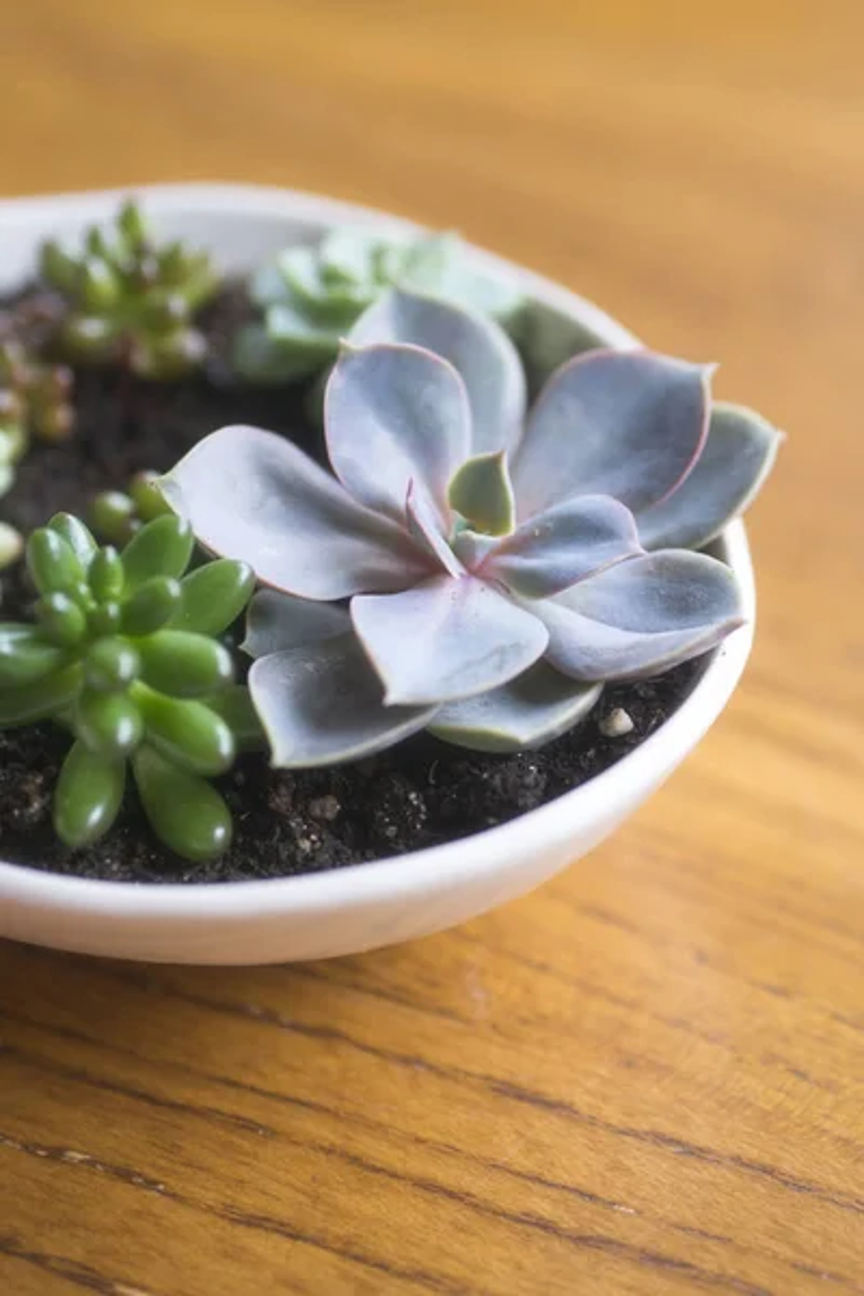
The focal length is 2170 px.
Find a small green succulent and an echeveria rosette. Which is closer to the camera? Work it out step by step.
Small green succulent: pixel (351, 290), depth ≈ 45.0 cm
Echeveria rosette: pixel (469, 541), depth ≈ 38.1 cm
Compare the depths: 38.1 < 45.0
Closer to the camera: echeveria rosette
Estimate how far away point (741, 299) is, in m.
0.563
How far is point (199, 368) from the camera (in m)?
0.475
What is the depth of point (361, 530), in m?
0.391
